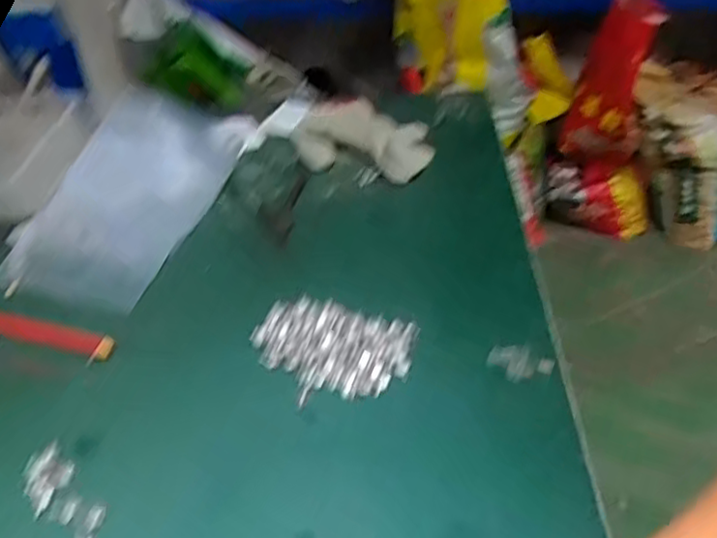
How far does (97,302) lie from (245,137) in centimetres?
27.7

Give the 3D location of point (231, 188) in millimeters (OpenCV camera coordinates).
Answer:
(-133, -85, 730)

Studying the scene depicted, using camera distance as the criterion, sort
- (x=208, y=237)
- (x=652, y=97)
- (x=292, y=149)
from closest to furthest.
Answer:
(x=208, y=237)
(x=292, y=149)
(x=652, y=97)

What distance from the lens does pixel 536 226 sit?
178.2 centimetres

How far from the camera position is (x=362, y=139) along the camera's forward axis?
77.0cm

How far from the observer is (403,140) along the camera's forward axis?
747mm

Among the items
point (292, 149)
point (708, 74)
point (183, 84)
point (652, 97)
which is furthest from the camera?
point (652, 97)

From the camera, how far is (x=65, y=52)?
772mm

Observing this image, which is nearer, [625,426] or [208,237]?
[208,237]

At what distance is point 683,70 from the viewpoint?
2117 mm

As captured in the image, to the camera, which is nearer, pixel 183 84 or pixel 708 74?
pixel 183 84

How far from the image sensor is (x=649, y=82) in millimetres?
2167

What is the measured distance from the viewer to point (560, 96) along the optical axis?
2.128m

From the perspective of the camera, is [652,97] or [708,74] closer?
[708,74]

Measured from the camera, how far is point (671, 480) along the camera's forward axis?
1.301m

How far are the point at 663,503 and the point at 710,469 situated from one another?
12.6 cm

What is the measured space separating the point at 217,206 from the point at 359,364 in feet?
0.871

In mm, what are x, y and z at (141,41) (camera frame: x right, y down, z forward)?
(-518, -545, 1668)

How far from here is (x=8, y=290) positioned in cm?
63.3

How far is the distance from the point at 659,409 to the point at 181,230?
3.689 ft

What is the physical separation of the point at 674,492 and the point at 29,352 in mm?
1185

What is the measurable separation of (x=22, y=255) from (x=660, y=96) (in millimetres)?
2188

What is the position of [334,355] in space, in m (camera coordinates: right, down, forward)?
(-0.018, 0.065, 0.524)
